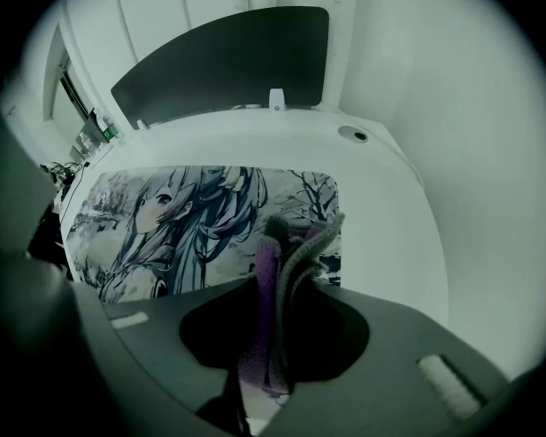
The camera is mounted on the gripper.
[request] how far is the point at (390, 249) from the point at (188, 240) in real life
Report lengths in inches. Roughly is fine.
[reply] 9 in
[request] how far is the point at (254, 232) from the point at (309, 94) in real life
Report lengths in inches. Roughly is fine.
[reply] 14 in
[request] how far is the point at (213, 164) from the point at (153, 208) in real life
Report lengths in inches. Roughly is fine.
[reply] 5 in
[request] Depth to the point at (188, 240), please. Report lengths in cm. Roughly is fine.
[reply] 15 cm
